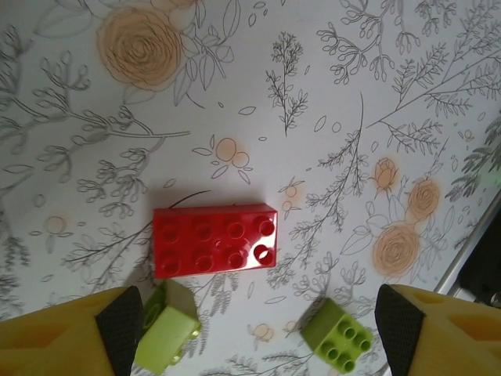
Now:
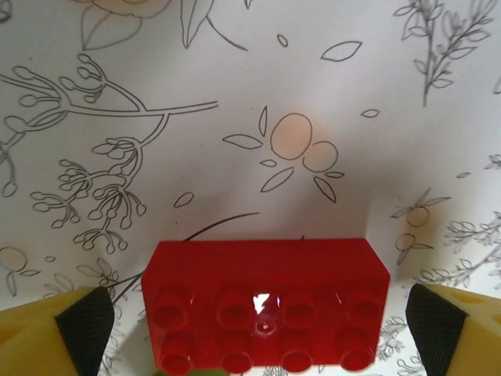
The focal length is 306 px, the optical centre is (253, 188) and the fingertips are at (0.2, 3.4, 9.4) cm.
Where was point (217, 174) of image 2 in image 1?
[188, 168]
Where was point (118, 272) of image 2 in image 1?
[125, 231]
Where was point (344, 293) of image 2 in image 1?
[257, 222]
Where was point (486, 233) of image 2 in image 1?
[324, 200]
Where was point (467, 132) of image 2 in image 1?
[306, 148]
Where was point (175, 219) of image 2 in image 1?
[164, 195]
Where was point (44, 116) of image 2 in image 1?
[95, 136]
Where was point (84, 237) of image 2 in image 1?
[106, 208]
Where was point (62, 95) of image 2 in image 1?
[108, 125]
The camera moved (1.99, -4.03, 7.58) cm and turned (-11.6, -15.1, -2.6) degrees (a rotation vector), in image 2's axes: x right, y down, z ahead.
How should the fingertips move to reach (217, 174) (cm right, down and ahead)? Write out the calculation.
Same point in image 1: (188, 168)
Lens distortion: small
Corrected for the turn = (188, 168) rotated by (11.6, 15.1, 2.6) degrees = (271, 104)
Shift in y = 104 - 174 = -70 px
Pixels from centre = 104 - 188 = -84 px
Depth = (focal length * move down - pixels from centre * move ahead) / shift = (306 * (-4.03) - (-84) * 7.58) / (-70) = (-1233.18 - (-636.72)) / (-70) = -596.46 / (-70) = 8.5 cm
Right of the camera = (x - centre x) * depth / focal length = (217 - 253) * 8.5 / 306 = -1.0 cm
Down from the camera = (y - centre y) * depth / focal length = (174 - 188) * 8.5 / 306 = -0.4 cm
Offset = (right, down, depth) - fingertips = (-1.0, -0.4, 8.5) - (0.2, 3.4, 9.4) = (-1.2, -3.8, -0.9) cm
Would closing now pinch that exact spot? no
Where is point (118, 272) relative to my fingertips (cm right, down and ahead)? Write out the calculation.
Same point in image 1: (125, 231)
Lens distortion: small
Corrected for the turn = (125, 231) rotated by (11.6, 15.1, 2.6) degrees = (213, 164)
Shift in y = 164 - 272 = -108 px
Pixels from centre = 164 - 188 = -24 px
Depth = (focal length * move down - pixels from centre * move ahead) / shift = (306 * (-4.03) - (-24) * 7.58) / (-108) = (-1233.18 - (-181.92)) / (-108) = -1051.26 / (-108) = 9.7 cm
Right of the camera = (x - centre x) * depth / focal length = (118 - 253) * 9.7 / 306 = -4.3 cm
Down from the camera = (y - centre y) * depth / focal length = (272 - 188) * 9.7 / 306 = 2.7 cm
Offset = (right, down, depth) - fingertips = (-4.3, 2.7, 9.7) - (0.2, 3.4, 9.4) = (-4.5, -0.7, 0.3) cm
Would closing now pinch that exact spot? maybe
